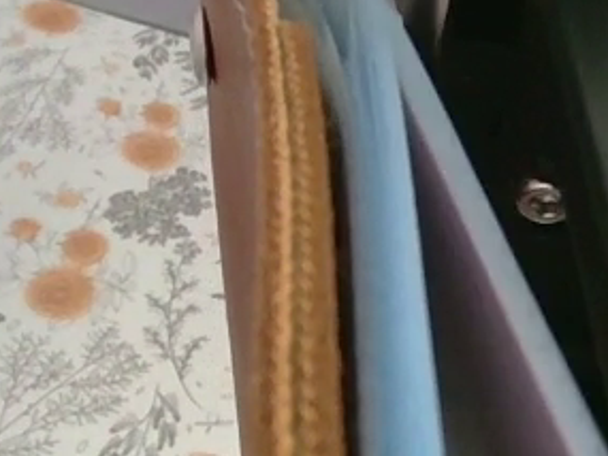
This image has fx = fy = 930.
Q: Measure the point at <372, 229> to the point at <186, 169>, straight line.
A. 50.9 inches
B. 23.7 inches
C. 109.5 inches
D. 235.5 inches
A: B
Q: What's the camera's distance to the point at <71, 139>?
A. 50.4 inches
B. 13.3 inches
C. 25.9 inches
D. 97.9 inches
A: C
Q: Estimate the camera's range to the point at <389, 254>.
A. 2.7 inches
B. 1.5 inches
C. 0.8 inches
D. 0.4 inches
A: A
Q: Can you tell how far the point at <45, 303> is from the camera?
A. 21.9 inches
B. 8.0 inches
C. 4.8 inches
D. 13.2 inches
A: A
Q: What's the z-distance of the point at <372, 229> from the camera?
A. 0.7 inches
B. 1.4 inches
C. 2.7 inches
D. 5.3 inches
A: C
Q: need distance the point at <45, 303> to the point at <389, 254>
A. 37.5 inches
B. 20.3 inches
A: B
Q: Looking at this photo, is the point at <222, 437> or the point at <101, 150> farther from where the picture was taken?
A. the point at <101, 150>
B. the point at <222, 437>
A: A
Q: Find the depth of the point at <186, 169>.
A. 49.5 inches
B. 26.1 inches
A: B
